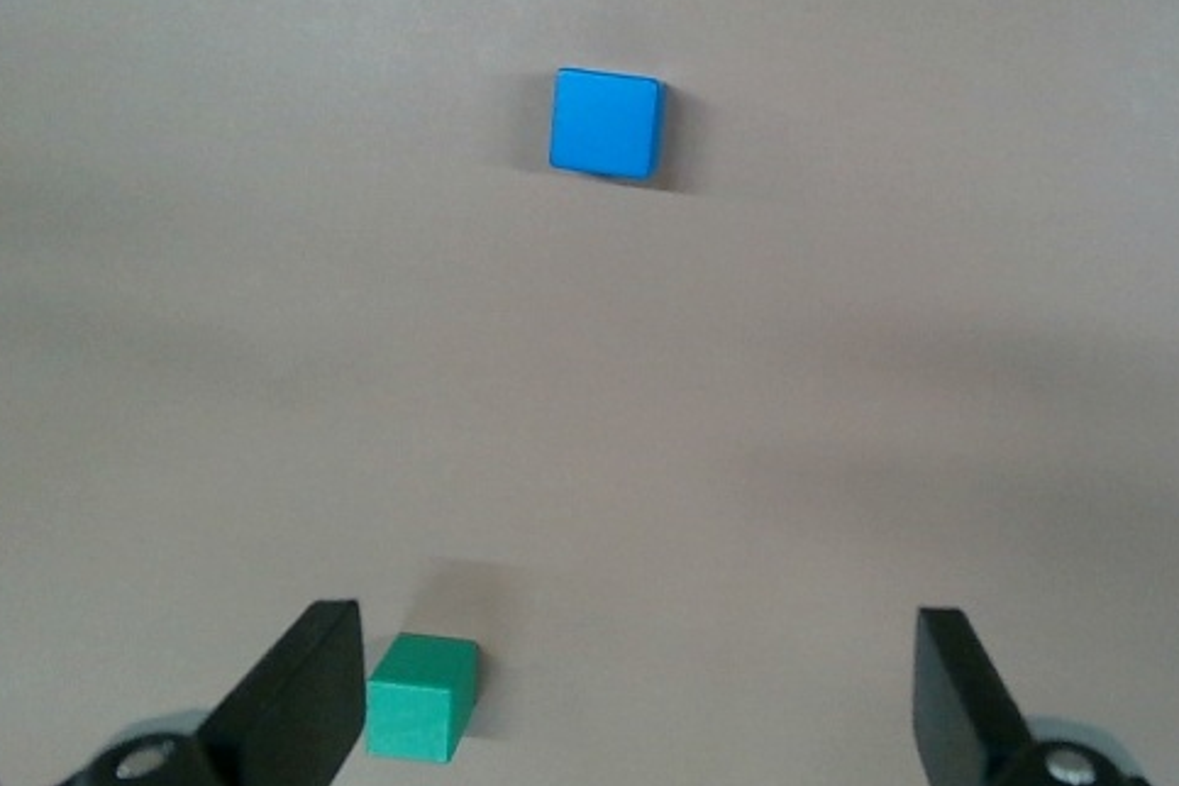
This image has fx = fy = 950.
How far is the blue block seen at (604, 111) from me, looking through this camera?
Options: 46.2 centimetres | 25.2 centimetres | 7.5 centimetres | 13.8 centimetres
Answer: 46.2 centimetres
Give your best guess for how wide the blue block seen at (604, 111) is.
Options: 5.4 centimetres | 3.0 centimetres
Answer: 5.4 centimetres
